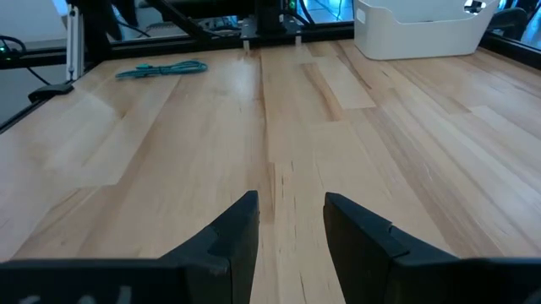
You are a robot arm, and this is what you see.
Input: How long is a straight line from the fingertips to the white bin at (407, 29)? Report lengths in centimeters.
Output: Roughly 42.8 centimeters.
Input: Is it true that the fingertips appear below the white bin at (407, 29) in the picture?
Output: Yes.
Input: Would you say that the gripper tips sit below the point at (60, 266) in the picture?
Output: No.
